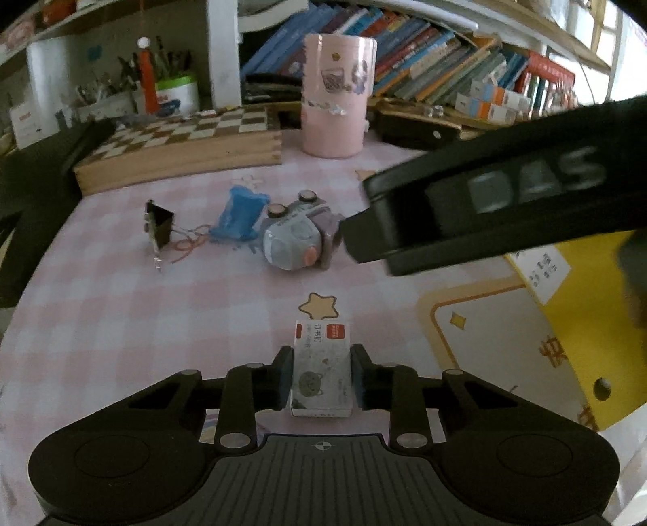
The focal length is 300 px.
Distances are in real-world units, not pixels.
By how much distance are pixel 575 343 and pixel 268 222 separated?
0.805ft

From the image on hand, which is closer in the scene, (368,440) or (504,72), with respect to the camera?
(368,440)

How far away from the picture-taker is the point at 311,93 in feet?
1.04

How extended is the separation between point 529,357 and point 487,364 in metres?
0.04

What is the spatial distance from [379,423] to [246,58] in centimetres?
57.4

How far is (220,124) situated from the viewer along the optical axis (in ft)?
1.10

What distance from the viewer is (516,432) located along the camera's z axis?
5.5 centimetres

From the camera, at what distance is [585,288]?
0.16 metres

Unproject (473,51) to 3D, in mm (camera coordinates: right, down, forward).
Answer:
(308, -472, 439)

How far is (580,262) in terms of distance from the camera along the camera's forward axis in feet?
0.53

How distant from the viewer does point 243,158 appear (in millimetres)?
331

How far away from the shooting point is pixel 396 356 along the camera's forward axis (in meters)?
0.18

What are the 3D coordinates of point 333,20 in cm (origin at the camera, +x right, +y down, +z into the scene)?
(1.3, -45.5, 38.9)

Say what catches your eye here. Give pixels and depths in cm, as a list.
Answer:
- grey toy car (297, 239): 19.9 cm
- pink checked desk mat (121, 316): 18.4 cm
- black binder clip (159, 225): 21.5 cm
- small white staple box (322, 364): 14.2 cm
- blue clip (241, 217): 22.9 cm

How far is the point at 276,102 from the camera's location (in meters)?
0.44

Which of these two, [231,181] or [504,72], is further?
[504,72]

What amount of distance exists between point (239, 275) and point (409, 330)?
0.418ft
